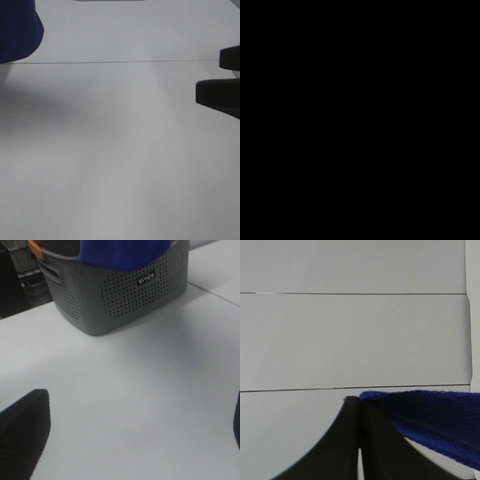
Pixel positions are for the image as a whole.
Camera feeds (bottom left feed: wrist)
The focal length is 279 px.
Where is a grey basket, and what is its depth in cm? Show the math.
Position in the image: (131, 290)
Opposite edges: (46, 282), (187, 268)
Apparent size = sqrt((187 - 46)**2 + (282 - 268)**2) = 142 px
Physical size ~ 34.7 cm
Distance from the camera = focal length * physical size / apparent size = 279 * 34.7 / 142 = 68.2 cm
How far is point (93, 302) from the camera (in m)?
0.587
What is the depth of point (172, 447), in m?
0.416
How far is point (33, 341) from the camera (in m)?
0.658
